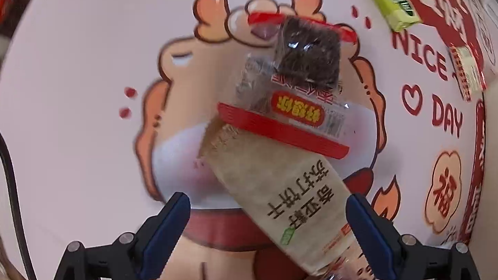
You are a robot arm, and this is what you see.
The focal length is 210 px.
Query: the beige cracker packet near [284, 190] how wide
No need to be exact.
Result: 53 mm
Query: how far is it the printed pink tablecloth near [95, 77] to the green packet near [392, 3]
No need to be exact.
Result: 253 mm
